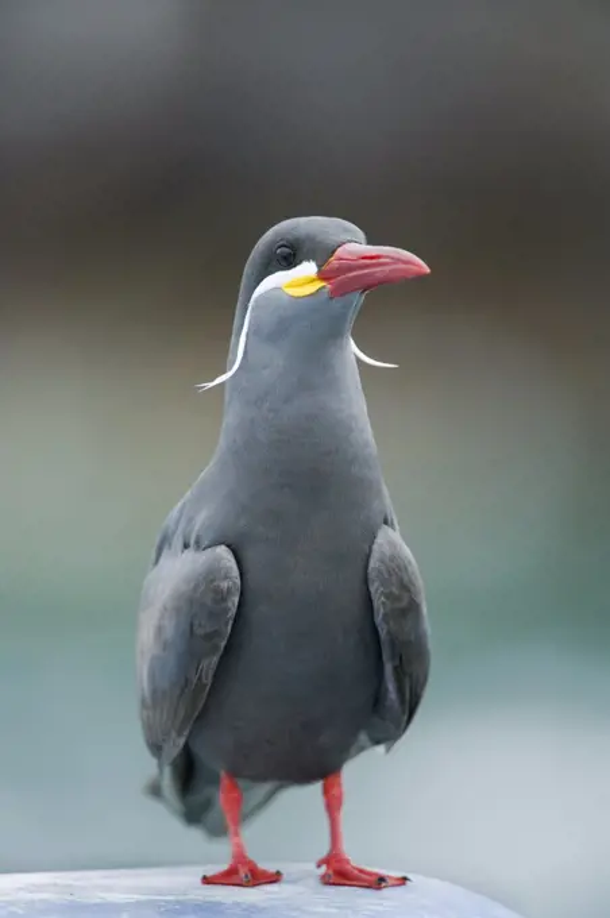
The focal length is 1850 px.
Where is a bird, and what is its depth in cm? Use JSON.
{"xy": [282, 567], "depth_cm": 67.8}
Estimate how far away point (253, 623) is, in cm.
68.1
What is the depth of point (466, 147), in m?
0.985
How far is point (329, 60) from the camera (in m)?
0.960
